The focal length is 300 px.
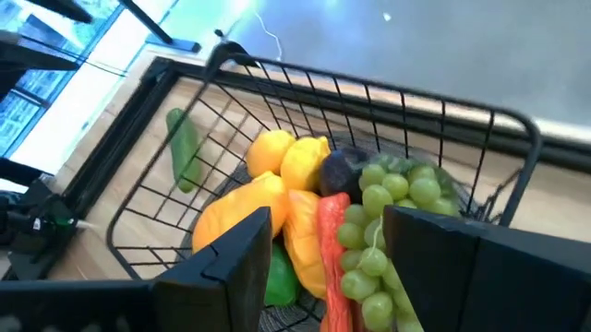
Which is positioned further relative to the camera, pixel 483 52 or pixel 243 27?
pixel 243 27

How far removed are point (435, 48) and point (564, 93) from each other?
1.786 ft

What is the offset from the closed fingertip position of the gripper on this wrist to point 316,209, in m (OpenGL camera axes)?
(0.003, -0.021, -0.168)

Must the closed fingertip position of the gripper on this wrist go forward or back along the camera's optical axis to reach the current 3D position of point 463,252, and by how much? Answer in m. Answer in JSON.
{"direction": "back", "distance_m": 0.043}

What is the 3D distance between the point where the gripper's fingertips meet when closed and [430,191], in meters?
0.12

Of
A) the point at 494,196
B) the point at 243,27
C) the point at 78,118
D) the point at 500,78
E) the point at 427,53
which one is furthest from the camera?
the point at 78,118

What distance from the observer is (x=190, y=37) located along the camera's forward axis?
244.5 cm

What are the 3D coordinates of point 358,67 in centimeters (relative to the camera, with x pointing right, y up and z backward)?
(29.5, 51.3, -154.7)

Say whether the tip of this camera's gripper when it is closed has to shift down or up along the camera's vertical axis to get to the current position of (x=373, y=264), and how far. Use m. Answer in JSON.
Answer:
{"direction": "down", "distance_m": 0.043}

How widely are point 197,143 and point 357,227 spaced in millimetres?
330

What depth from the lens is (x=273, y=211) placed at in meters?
0.28

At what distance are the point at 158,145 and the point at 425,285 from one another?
1.715ft

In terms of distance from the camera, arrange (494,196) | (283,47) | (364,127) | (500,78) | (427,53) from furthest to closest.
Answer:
(283,47) > (427,53) > (500,78) > (364,127) > (494,196)

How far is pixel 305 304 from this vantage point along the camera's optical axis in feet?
0.98

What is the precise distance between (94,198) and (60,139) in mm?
2854

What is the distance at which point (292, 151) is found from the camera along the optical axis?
326 millimetres

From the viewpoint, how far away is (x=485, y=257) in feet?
0.20

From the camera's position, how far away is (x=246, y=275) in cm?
7.0

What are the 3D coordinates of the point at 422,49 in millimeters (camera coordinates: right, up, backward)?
(575, 562, -1424)

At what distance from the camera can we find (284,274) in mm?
275

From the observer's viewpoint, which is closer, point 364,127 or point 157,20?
point 364,127

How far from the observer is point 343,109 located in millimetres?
369

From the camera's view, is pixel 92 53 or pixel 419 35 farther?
pixel 92 53

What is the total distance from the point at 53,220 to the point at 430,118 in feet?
1.96

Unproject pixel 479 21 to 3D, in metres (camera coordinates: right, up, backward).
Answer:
(0.810, 0.662, -1.353)

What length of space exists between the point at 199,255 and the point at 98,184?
56.7 centimetres

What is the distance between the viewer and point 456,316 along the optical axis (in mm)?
66
